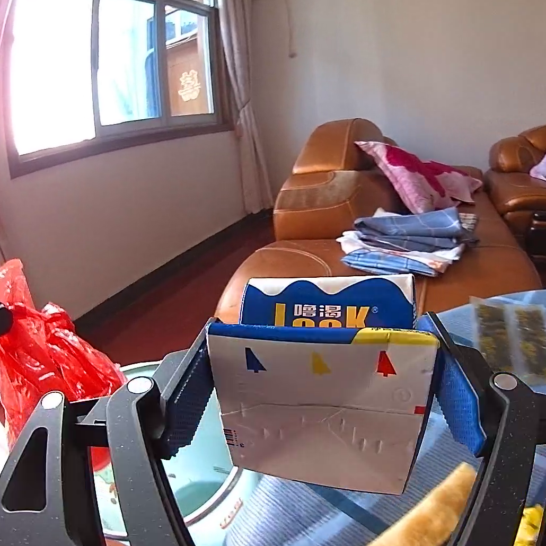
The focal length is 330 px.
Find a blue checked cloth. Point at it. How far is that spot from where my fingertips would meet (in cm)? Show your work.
Where the fingertips would meet: pixel (321, 325), depth ≈ 12.9 cm
Blue checked cloth: pixel (371, 262), depth ≈ 95.7 cm
Forward = object depth - fingertip depth = 95.7 - 12.9 = 82.8 cm
Right of the fingertips ≈ 15.4 cm
Down from the fingertips ≈ 4.3 cm
Total distance = sqrt(forward^2 + right^2 + down^2) = sqrt(82.8^2 + 15.4^2 + 4.3^2) = 84.3 cm
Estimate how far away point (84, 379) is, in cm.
13.3
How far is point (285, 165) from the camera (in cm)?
286.4
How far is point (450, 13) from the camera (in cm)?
201.0
